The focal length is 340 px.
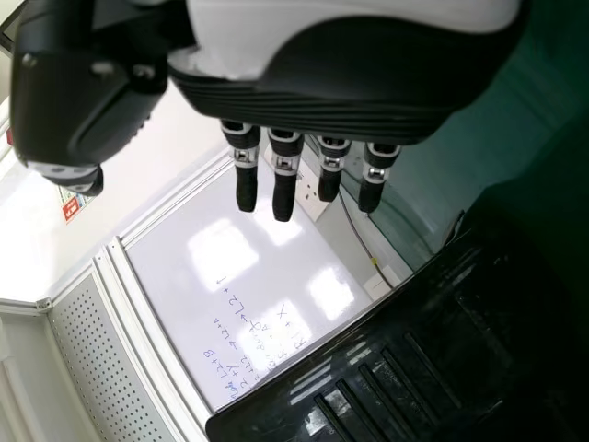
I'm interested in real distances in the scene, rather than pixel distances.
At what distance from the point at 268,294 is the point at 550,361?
68.0 centimetres

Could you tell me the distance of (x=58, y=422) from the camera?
612mm

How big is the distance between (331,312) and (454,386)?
585mm

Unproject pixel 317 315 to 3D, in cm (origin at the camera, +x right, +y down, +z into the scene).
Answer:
(-0.3, 22.9, 76.8)

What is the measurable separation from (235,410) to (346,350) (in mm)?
92

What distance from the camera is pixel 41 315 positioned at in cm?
81.0

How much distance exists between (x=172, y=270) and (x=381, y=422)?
78.3 centimetres

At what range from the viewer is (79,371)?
0.770 meters

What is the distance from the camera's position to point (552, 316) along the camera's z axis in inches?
7.60

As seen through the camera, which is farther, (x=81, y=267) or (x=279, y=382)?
(x=81, y=267)

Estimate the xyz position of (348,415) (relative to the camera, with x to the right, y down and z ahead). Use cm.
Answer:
(1.9, 13.2, 20.4)

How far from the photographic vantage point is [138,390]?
0.735 meters

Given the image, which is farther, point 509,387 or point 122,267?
point 122,267

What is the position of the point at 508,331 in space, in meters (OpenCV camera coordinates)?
(0.124, 0.076, 0.198)

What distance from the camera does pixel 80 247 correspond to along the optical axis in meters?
0.935

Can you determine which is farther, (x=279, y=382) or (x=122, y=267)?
(x=122, y=267)

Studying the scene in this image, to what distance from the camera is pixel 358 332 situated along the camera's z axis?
0.739 feet

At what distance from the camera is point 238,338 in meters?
0.773

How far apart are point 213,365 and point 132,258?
380 mm

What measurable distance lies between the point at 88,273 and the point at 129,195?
26.6 centimetres

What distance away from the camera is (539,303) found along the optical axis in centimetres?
19.8
